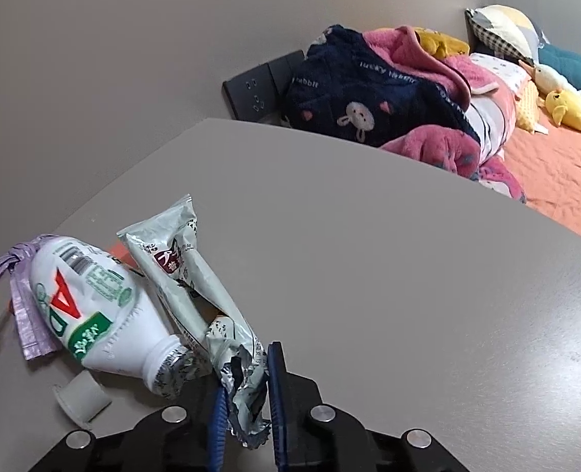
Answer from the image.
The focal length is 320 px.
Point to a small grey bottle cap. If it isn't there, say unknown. (82, 400)
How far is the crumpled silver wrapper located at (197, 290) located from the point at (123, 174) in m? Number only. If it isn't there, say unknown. 0.303
